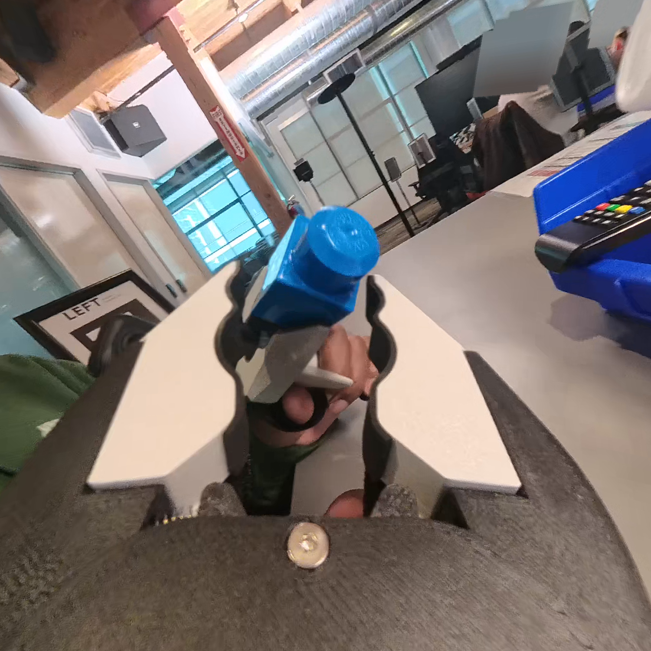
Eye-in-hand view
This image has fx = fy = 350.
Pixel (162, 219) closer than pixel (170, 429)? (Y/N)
N
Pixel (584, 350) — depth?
9.4 inches
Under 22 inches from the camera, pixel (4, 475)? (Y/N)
Y
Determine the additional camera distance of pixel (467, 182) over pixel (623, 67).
131.8 inches
